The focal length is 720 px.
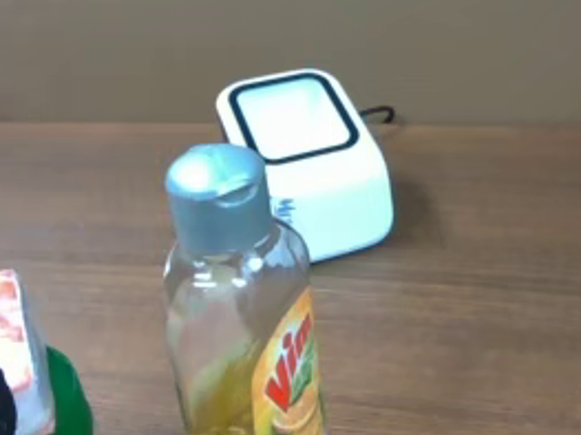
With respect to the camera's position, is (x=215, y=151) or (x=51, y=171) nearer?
(x=215, y=151)

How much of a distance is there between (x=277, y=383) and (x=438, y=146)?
1.244ft

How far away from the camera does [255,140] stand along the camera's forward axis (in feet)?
1.531

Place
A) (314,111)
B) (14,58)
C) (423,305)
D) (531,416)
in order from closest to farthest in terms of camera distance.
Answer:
1. (531,416)
2. (423,305)
3. (314,111)
4. (14,58)

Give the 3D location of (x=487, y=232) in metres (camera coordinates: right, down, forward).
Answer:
(0.130, 0.010, 0.466)

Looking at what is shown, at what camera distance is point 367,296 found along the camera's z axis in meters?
0.428

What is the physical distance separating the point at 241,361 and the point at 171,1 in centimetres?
46.3

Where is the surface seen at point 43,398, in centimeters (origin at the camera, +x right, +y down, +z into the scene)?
(-7.9, 5.8, 24.6)

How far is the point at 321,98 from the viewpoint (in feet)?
1.617

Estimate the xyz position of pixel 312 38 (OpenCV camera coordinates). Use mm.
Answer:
(20, -155, 610)

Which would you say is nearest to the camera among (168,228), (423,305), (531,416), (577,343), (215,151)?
(215,151)

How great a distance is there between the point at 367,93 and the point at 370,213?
0.196 meters

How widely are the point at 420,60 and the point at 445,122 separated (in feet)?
0.200

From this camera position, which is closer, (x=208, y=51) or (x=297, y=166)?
(x=297, y=166)

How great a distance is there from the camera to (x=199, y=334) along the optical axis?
238 millimetres

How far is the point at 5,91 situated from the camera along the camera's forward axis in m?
0.730

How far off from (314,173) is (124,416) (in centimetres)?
17.4

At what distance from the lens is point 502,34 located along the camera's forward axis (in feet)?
1.842

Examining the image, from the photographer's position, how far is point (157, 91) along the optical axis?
0.681m

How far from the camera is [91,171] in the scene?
0.625 m

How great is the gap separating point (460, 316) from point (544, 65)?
0.269 meters

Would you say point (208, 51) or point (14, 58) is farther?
point (14, 58)

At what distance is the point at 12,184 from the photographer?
61.8 cm
